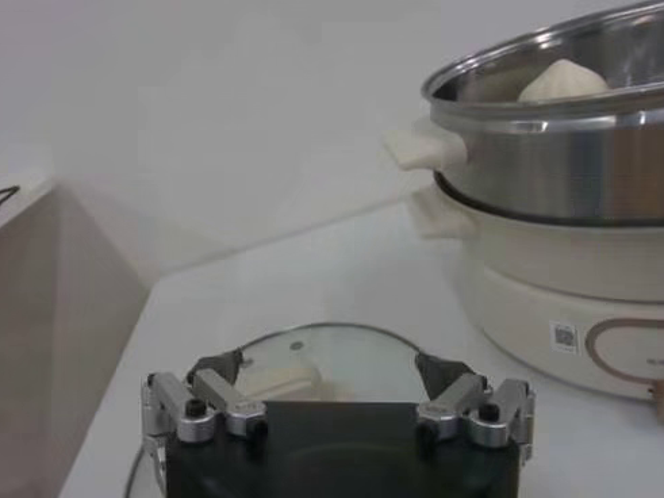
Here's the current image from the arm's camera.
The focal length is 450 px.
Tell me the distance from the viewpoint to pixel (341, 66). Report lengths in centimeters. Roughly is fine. 62 centimeters
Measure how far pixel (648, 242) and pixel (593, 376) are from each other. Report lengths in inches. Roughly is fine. 5 inches
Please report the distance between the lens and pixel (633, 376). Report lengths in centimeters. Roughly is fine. 30 centimeters
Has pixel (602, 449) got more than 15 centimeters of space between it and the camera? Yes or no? Yes
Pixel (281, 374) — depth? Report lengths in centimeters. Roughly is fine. 33 centimeters
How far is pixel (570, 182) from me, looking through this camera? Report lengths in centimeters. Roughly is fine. 25 centimeters
